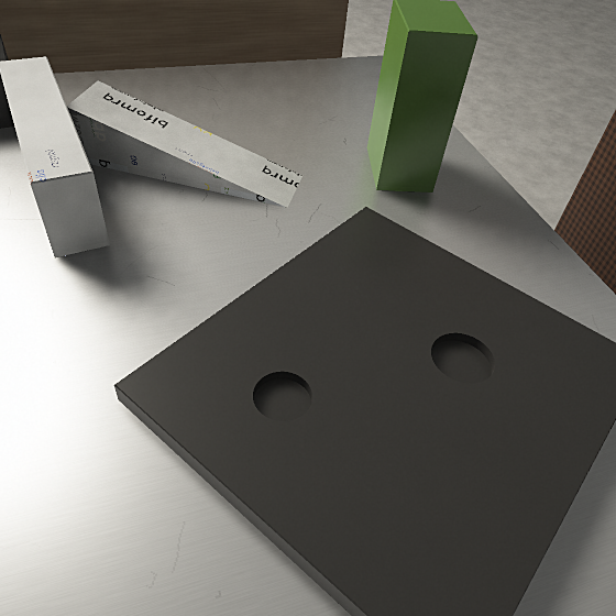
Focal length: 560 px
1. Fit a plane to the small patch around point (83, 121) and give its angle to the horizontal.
89 deg
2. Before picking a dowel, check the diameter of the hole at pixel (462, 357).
3 centimetres
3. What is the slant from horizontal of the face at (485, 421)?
0 deg
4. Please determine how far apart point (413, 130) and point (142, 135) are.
18 centimetres
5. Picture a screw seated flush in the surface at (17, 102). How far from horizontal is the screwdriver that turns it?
89 deg
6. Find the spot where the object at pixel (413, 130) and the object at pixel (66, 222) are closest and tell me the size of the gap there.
18 centimetres
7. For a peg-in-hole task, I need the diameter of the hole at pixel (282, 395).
3 centimetres
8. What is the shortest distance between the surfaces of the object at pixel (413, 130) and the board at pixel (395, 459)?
4 centimetres
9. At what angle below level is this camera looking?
46 deg
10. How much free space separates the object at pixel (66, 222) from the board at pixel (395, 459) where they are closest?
9 centimetres
